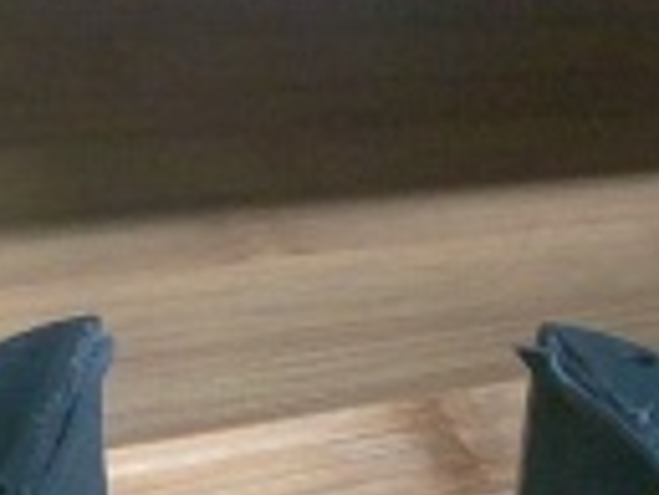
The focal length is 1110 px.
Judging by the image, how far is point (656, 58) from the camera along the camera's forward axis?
33.1 centimetres

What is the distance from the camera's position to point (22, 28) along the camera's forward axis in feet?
0.877

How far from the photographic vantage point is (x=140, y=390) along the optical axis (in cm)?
19.3

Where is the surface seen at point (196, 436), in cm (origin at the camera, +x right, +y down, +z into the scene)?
(-2.3, 3.3, 18.8)

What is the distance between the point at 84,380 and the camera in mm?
94

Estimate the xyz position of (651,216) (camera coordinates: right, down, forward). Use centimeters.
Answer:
(7.5, -0.6, 27.2)

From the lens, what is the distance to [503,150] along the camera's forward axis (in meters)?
0.278

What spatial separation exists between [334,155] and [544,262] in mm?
53

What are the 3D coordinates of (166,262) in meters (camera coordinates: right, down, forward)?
(-0.033, 0.003, 0.218)

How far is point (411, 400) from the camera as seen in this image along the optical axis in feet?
0.659

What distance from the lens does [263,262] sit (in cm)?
22.6

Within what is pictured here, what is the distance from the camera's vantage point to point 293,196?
24.4 cm

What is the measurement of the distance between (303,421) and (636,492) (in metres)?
0.111

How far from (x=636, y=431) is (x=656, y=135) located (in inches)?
8.89

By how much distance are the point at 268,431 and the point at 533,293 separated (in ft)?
0.256

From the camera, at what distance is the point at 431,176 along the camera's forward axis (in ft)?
0.863
